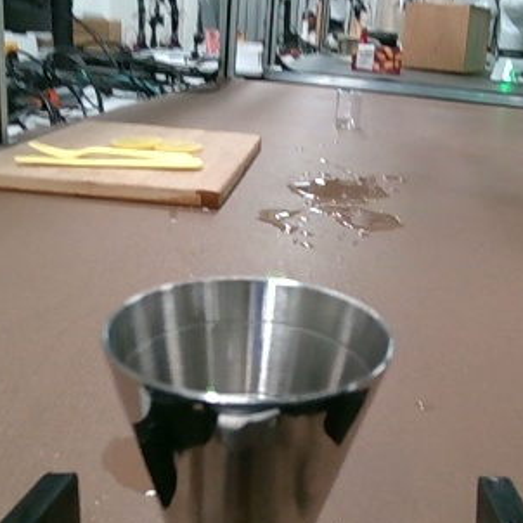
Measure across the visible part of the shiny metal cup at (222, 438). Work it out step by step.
Real size ≈ 5.3 cm
Endpoints: (118, 392), (330, 487)
Apparent size = √((330 − 118)² + (487 − 392)²) = 232 px
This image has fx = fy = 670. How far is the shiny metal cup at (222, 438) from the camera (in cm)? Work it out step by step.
Distance = focal length × real size ÷ apparent size = 670 × 5.3 ÷ 232 = 15.3 cm
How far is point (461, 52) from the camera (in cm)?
316.0
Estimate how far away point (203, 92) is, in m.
1.529
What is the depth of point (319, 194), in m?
0.688
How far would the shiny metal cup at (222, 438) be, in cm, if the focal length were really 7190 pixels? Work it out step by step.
Distance = focal length × real size ÷ apparent size = 7190 × 5.3 ÷ 232 = 164.3 cm
